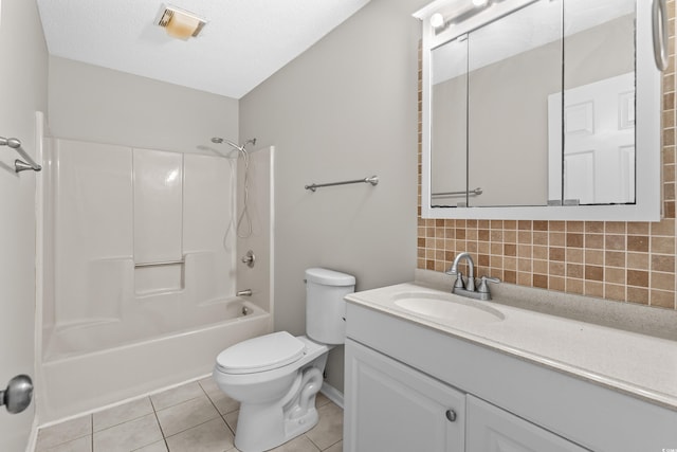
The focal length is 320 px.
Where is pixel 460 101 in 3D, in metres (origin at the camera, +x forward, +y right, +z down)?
(1.36, 0.52, -0.53)

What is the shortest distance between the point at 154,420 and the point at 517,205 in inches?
85.4

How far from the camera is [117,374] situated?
1999 mm

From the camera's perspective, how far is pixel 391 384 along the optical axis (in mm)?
1133

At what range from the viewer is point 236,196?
3.12 metres

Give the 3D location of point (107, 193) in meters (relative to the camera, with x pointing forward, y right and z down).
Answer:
(2.48, -1.79, -0.25)

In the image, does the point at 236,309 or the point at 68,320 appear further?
the point at 236,309

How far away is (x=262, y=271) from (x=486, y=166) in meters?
1.96

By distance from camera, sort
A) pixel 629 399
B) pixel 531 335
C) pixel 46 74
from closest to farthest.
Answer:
pixel 629 399 → pixel 531 335 → pixel 46 74

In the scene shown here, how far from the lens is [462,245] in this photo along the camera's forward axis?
1364 millimetres

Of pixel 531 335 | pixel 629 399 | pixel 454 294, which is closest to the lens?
pixel 629 399

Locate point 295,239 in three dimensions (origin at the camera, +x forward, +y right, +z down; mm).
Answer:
(2361, -316, 101)

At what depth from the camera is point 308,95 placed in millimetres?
2225

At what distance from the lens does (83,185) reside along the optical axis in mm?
2389

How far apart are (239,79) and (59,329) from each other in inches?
90.6

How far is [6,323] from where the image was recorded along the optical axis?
44.6 inches

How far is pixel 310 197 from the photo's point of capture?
2217 millimetres

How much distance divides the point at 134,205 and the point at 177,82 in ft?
3.69

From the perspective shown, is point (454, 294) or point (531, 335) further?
point (454, 294)

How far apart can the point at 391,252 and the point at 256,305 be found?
1.56 m

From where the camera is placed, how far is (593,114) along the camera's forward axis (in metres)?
1.00

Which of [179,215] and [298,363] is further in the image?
[179,215]

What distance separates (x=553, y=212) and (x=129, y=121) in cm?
300
